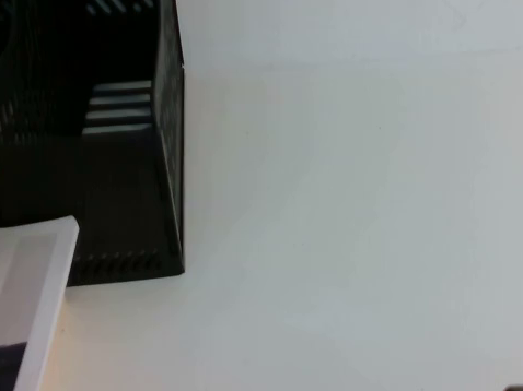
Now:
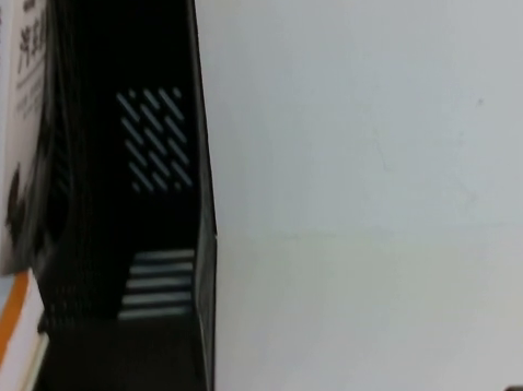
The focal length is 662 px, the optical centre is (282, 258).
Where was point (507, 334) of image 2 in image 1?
[486, 161]
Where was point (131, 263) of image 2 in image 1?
[91, 95]
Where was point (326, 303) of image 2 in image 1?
[300, 133]
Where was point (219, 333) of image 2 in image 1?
[186, 164]
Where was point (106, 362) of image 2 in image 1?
[60, 182]
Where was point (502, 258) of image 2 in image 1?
[487, 85]
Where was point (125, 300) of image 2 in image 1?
[86, 132]
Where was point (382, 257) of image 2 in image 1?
[360, 86]
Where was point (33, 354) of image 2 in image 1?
out of view
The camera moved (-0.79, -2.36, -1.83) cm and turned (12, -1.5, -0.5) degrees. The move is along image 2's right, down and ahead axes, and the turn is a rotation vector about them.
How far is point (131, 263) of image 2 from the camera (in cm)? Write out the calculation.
Same point in image 1: (91, 95)
Lens distortion: small
With the camera's turn undone = (91, 95) rotated by (-12, 1.5, 0.5) degrees = (116, 236)
Parallax in y = 236 - 263 = -27 px
Pixels from centre = 236 - 258 = -22 px
Depth = (focal length · move down - pixels from centre · move ahead) / parallax = (662 · (-2.36) - (-22) · (-1.83)) / (-27) = (-1562.32 - 40.26) / (-27) = -1602.58 / (-27) = 59.4 cm
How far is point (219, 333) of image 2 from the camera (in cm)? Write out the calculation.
Same point in image 1: (186, 164)
Lens distortion: small
With the camera's turn undone = (186, 164) rotated by (-12, 1.5, 0.5) degrees = (205, 303)
Parallax in y = 303 - 333 = -30 px
Pixels from centre = 303 - 258 = 45 px
Depth = (focal length · move down - pixels from centre · move ahead) / parallax = (662 · (-2.36) - 45 · (-1.83)) / (-30) = (-1562.32 - (-82.35)) / (-30) = -1479.97 / (-30) = 49.3 cm
